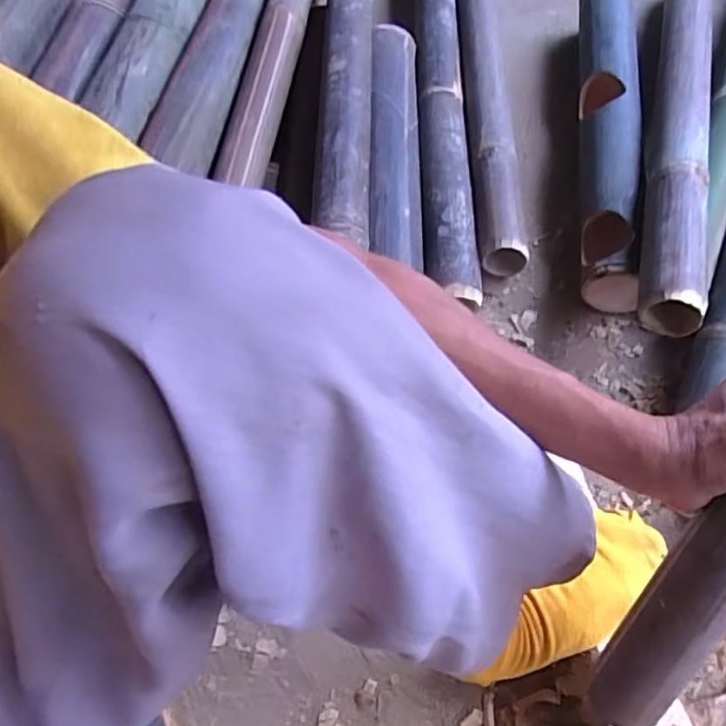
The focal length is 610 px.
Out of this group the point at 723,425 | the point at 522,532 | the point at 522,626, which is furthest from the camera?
the point at 522,626

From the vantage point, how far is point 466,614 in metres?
0.337

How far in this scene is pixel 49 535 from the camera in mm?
210

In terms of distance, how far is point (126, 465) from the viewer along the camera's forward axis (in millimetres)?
173

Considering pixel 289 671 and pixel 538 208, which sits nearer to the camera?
pixel 289 671

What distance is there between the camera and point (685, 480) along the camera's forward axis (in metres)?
0.295

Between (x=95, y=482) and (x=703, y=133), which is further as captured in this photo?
(x=703, y=133)

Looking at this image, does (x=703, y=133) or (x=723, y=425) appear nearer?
(x=723, y=425)

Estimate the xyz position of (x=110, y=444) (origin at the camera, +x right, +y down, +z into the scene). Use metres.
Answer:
(-0.060, 0.020, 0.169)

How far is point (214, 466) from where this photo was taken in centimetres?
17.5

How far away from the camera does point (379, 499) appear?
0.224 m

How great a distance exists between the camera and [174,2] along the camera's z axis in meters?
0.814

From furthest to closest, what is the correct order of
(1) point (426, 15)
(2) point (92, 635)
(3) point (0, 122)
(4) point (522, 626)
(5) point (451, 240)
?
(1) point (426, 15)
(5) point (451, 240)
(4) point (522, 626)
(2) point (92, 635)
(3) point (0, 122)

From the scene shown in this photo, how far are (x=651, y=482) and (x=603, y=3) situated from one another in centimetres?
72.7

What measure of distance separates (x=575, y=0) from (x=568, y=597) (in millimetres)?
859

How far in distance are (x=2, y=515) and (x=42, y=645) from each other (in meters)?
0.090

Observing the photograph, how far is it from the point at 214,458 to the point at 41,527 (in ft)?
0.233

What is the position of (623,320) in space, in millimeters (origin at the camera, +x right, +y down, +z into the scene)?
(297, -48, 642)

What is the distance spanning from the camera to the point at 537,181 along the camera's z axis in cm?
75.7

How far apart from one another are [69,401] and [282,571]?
97 millimetres

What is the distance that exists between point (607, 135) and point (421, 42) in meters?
0.304

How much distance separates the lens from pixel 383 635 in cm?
31.1

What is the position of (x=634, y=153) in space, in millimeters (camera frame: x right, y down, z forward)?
(321, -246, 662)
